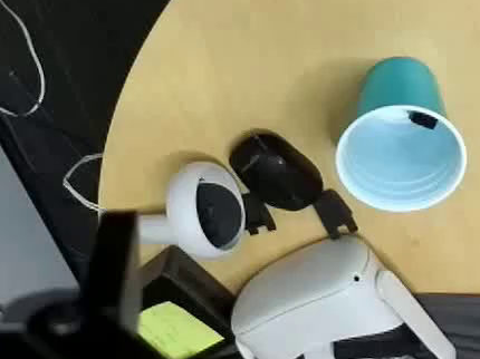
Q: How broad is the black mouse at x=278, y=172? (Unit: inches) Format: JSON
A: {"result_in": 2.3}
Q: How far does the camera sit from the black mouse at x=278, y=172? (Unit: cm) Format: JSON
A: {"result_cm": 73.5}
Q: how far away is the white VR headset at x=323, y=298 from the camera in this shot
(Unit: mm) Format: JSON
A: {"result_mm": 741}
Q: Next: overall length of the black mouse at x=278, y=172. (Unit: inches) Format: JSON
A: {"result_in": 3.5}
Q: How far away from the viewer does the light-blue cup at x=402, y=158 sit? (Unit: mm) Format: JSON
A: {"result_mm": 670}
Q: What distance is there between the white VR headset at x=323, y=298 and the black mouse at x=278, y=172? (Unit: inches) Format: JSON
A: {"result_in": 4.8}
